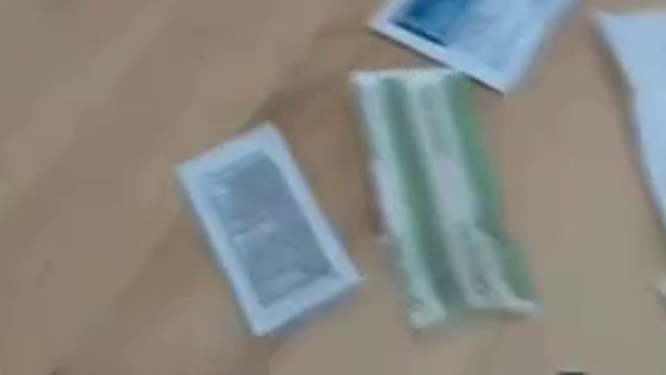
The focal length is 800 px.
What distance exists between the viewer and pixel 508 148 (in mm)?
236

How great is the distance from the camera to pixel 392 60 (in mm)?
255

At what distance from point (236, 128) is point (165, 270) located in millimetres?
50

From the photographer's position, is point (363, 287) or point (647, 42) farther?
point (647, 42)

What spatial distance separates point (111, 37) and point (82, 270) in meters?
0.084

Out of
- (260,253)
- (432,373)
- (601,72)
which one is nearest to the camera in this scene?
(432,373)

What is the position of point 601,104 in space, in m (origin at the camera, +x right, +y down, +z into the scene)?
(0.081, -0.025, 0.242)

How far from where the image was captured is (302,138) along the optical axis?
24.1 centimetres

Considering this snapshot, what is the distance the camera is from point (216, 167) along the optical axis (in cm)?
23.7

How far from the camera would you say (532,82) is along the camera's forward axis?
0.812 feet

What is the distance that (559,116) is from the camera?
0.241 meters

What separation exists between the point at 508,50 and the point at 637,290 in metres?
0.087

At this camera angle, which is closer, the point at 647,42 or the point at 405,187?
the point at 405,187

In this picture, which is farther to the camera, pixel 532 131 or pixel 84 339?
pixel 532 131

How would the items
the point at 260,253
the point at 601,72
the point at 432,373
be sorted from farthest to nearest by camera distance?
1. the point at 601,72
2. the point at 260,253
3. the point at 432,373

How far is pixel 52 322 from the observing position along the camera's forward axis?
0.214m

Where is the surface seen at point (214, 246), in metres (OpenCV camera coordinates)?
(-0.033, 0.017, 0.224)

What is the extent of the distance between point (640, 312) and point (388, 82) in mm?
100

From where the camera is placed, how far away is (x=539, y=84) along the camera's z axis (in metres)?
0.247

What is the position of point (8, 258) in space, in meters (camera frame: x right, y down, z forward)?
(-0.092, 0.020, 0.225)

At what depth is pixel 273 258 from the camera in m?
0.221

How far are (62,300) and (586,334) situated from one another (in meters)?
0.142

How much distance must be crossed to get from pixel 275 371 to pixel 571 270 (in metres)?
0.085
